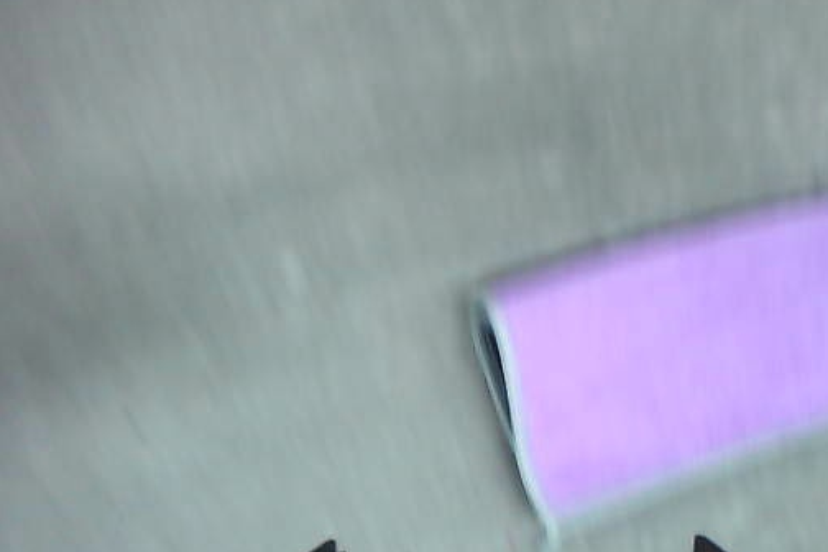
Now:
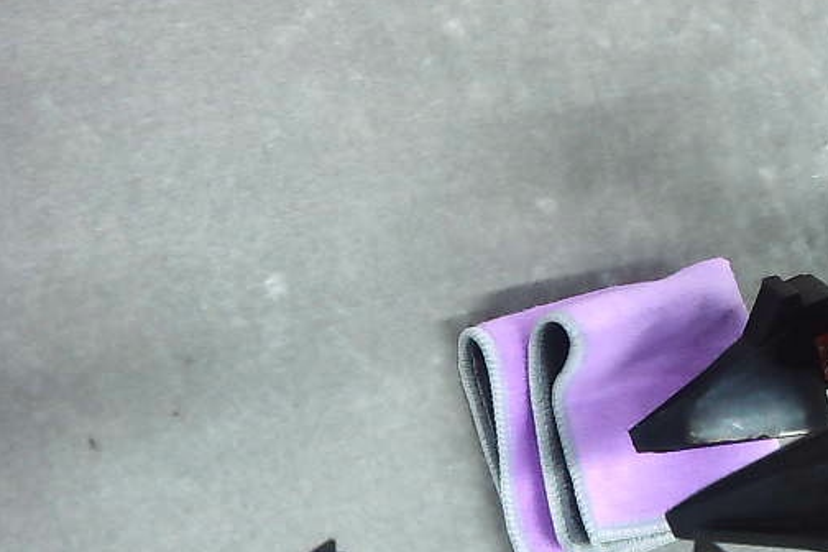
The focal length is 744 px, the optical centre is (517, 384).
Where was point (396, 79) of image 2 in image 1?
[392, 35]
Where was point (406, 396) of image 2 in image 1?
[420, 357]
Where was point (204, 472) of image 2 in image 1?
[236, 439]
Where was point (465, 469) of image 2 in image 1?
[479, 424]
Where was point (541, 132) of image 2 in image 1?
[541, 80]
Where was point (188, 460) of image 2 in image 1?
[220, 430]
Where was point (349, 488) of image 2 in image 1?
[371, 447]
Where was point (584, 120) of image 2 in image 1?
[584, 64]
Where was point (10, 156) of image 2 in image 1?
[23, 146]
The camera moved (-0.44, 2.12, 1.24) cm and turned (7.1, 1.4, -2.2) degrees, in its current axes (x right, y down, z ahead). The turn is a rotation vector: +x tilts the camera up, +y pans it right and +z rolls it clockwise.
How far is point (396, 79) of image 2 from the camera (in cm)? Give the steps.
In image 1: (392, 35)
Lens distortion: small
With the camera's turn undone = (392, 35) rotated by (-7.1, -1.4, 2.2) degrees = (391, 136)
Shift in y = 136 - 79 = 57 px
Pixels from centre = 136 - 384 = -248 px
Depth = (focal length * move down - pixels from centre * move ahead) / shift = (744 * 2.12 - (-248) * 1.24) / 57 = (1577.28 - (-307.52)) / 57 = 1884.8 / 57 = 33.1 cm
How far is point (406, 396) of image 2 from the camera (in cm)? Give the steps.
In image 1: (420, 357)
Lens distortion: small
With the camera's turn undone = (420, 357) rotated by (-7.1, -1.4, 2.2) degrees = (400, 445)
Shift in y = 445 - 396 = 49 px
Pixels from centre = 445 - 384 = 61 px
Depth = (focal length * move down - pixels from centre * move ahead) / shift = (744 * 2.12 - 61 * 1.24) / 49 = (1577.28 - 75.64) / 49 = 1501.64 / 49 = 30.6 cm
